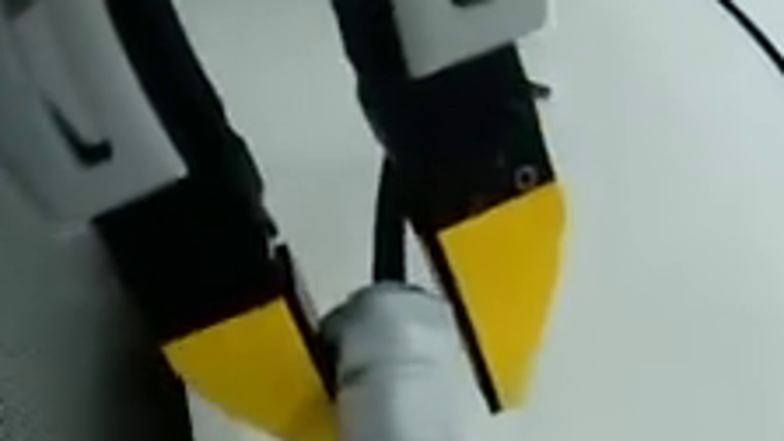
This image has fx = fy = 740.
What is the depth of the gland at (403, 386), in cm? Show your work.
True span: about 2.1 cm
Opposite edges: (332, 395), (464, 379)
Span in the image = sqrt((464 - 332)^2 + (395 - 379)^2) = 133 px
Distance from the camera = focal length * true span / span in the image = 740 * 2.1 / 133 = 11.7 cm
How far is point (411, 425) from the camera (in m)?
0.112
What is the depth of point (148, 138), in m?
0.092
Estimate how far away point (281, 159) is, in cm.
29.5
